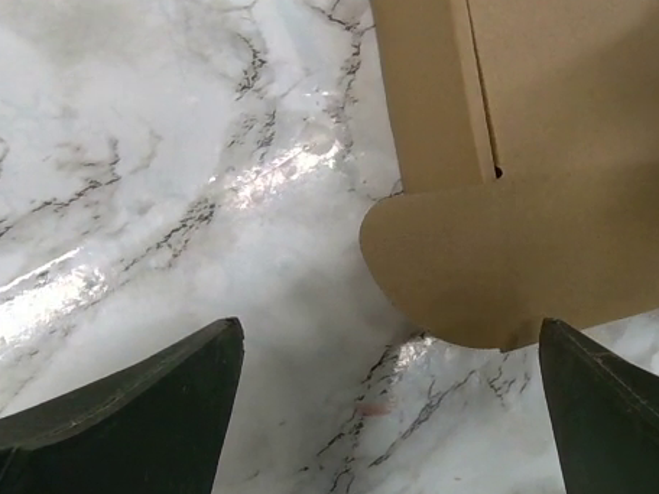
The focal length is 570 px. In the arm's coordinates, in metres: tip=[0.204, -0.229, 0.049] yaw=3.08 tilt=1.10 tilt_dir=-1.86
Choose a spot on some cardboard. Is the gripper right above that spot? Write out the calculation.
Cardboard: pixel (622, 61)
Where the gripper would land: (347, 339)
Offset right in the picture ≈ 0.070 m
Offset up in the picture ≈ 0.083 m
Picture right, in the arm's axes = (cos(yaw), sin(yaw)) = (cos(3.08), sin(3.08)) = (-0.998, 0.062)
Picture up, in the arm's axes = (-sin(yaw), cos(yaw)) = (-0.062, -0.998)
Move = offset right × picture right + offset up × picture up = 0.070 × (-0.998, 0.062) + 0.083 × (-0.062, -0.998) = (-0.075, -0.078) m
New position = tip + move = (0.204, -0.229) + (-0.075, -0.078) = (0.129, -0.307) m
Distance to move = √((-0.075)² + (-0.078)²) = 0.108 m
Lined up (within 0.02 m)? 0.108 ≥ 0.02, so no
